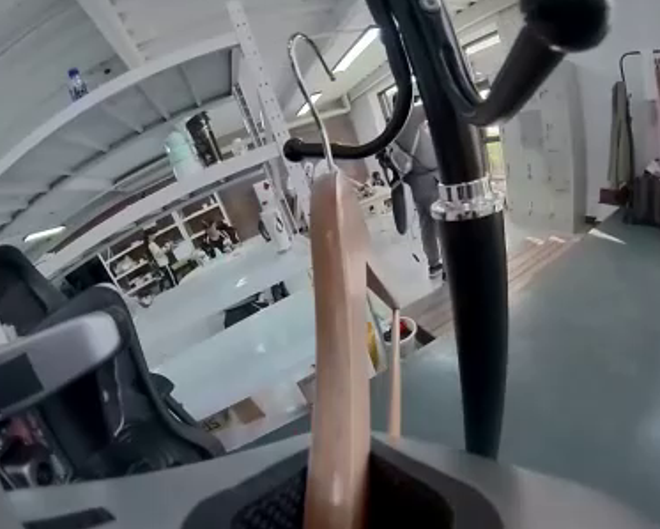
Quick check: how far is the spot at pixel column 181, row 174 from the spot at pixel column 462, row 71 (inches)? ~38.4 in
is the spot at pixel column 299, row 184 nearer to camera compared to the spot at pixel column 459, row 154 No
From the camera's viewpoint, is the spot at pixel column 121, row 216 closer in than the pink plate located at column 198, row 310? Not visible
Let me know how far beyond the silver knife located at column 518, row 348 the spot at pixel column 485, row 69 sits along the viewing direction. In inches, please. No silver knife visible
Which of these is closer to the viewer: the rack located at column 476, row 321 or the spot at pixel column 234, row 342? The rack located at column 476, row 321
